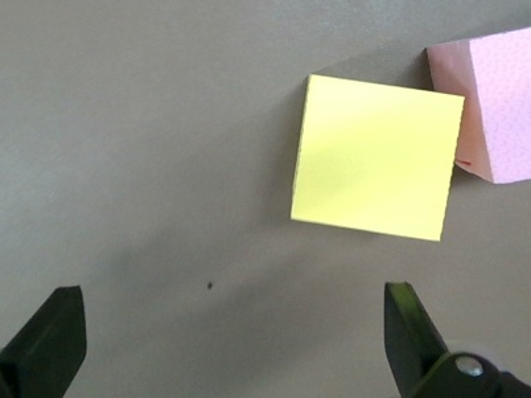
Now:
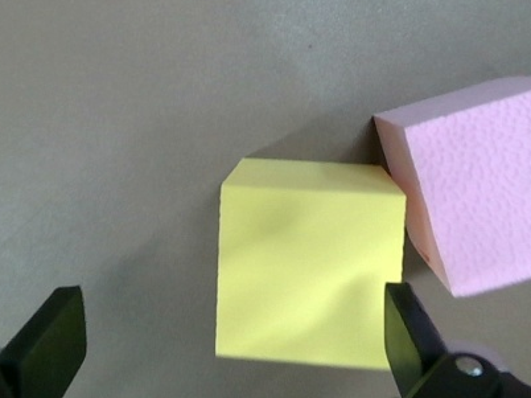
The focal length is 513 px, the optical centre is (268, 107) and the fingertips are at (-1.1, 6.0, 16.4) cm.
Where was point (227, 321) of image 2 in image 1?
[304, 191]
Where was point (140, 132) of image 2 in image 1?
[221, 43]
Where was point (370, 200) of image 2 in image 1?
[434, 98]
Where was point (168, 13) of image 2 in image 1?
out of view
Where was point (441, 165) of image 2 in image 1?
[496, 74]
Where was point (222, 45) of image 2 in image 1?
out of view
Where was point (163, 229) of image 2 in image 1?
[231, 129]
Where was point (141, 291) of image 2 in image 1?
[206, 183]
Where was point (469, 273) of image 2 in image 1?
[509, 164]
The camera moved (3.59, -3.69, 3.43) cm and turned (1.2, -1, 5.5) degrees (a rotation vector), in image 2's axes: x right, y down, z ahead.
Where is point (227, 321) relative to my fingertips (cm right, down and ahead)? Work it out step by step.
Same point in image 1: (304, 191)
Lens distortion: small
With the camera's turn undone = (304, 191) rotated by (-1.2, 1, -5.5) degrees = (322, 198)
Parallax in y = 198 - 321 = -123 px
Pixels from centre = 198 - 107 = 91 px
Depth = (focal length * move down - pixels from centre * move ahead) / parallax = (513 * (-3.69) - 91 * 3.43) / (-123) = (-1892.97 - 312.13) / (-123) = -2205.1 / (-123) = 17.9 cm
Right of the camera = (x - centre x) * depth / focal length = (227 - 268) * 17.9 / 513 = -1.4 cm
Down from the camera = (y - centre y) * depth / focal length = (321 - 107) * 17.9 / 513 = 7.5 cm
From the fingertips = (right, down, depth) - fingertips = (-1.4, 7.5, 17.9) - (-1.1, 6.0, 16.4) = (-0.3, 1.5, 1.5) cm
Between the fingers? maybe
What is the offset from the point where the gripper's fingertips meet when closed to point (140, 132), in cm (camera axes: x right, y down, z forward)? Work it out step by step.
Same point in image 1: (221, 43)
Lens distortion: small
With the camera's turn undone = (221, 43) rotated by (-1.2, 1, -5.5) degrees = (225, 58)
Parallax in x = 225 - 140 = 85 px
Pixels from centre = 225 - 268 = -43 px
Depth = (focal length * move right - pixels from centre * move ahead) / parallax = (513 * 3.59 - (-43) * 3.43) / 85 = (1841.67 - (-147.49)) / 85 = 1989.16 / 85 = 23.4 cm
Right of the camera = (x - centre x) * depth / focal length = (140 - 268) * 23.4 / 513 = -5.8 cm
Down from the camera = (y - centre y) * depth / focal length = (132 - 107) * 23.4 / 513 = 1.1 cm
From the fingertips = (right, down, depth) - fingertips = (-5.8, 1.1, 23.4) - (-1.1, 6.0, 16.4) = (-4.7, -4.9, 7.0) cm
Between the fingers? no
